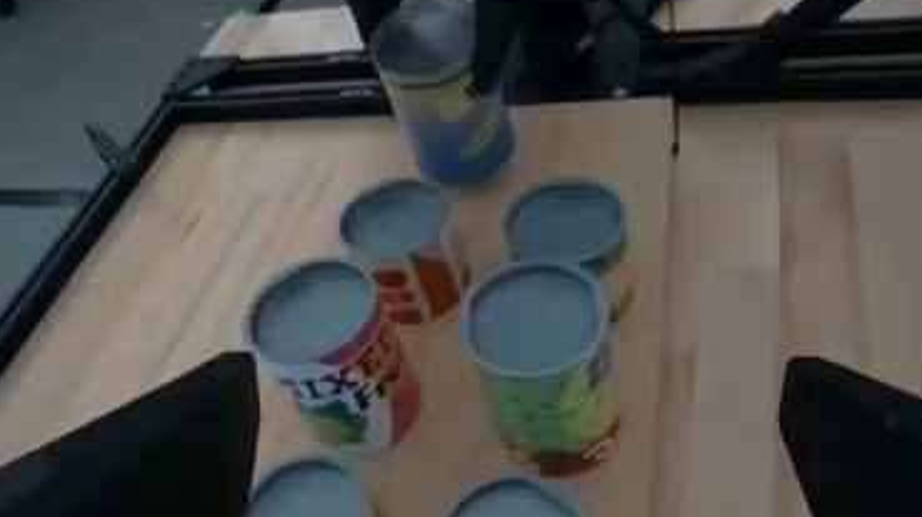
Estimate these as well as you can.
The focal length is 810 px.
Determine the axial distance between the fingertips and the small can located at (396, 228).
The small can located at (396, 228) is 33.4cm ahead.

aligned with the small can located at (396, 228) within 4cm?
no

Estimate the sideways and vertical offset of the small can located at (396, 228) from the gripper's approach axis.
Go 5.0cm to the left and 8.2cm down.

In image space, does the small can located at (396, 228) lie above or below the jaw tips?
The small can located at (396, 228) appears above the jaw tips in the picture.

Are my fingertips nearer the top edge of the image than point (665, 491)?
Yes.

